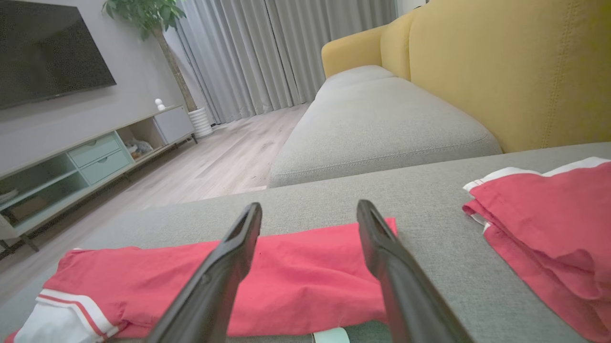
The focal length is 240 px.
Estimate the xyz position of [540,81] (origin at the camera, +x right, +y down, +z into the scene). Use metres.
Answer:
(0.418, -0.195, 0.398)

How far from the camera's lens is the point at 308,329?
0.175 m

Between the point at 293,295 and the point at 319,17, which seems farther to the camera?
the point at 319,17

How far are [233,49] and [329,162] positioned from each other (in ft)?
11.882

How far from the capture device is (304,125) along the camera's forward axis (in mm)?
865

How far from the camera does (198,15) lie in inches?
126.60

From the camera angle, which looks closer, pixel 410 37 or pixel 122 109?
pixel 410 37

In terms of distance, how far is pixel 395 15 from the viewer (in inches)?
115.77

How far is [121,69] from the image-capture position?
2.462 metres

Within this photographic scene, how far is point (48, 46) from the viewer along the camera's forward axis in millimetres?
1752

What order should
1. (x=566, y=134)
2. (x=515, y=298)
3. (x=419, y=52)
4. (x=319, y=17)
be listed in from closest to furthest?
(x=515, y=298)
(x=566, y=134)
(x=419, y=52)
(x=319, y=17)

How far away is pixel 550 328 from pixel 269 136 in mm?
2375

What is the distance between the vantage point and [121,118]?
2.411m

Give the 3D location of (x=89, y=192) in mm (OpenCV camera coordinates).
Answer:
(-1649, 17, 1740)

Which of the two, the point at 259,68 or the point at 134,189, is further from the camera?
the point at 259,68

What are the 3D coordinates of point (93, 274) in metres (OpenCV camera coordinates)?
(-0.264, 0.105, 0.284)

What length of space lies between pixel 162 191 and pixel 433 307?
2033 mm

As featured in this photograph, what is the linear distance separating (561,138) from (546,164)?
0.197 metres

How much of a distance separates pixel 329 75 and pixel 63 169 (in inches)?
100.39

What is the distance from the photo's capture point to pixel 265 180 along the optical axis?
4.721 ft

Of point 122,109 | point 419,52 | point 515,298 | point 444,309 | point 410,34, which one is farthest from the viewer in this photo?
point 122,109

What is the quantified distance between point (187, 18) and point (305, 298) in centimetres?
432.4

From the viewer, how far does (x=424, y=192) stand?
0.293m
